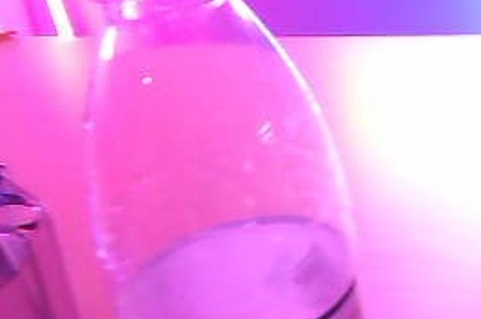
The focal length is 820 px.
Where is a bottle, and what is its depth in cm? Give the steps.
Location: (216, 183)
Edge pixels: (108, 277), (350, 238)
Apparent size = sqrt((350 - 108)**2 + (277 - 238)**2) = 245 px
Real size ~ 6.1 cm
Depth = focal length * real size / apparent size = 820 * 6.1 / 245 = 20.4 cm
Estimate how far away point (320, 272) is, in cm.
20.1
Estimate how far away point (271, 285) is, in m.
0.194
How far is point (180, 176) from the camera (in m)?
0.185
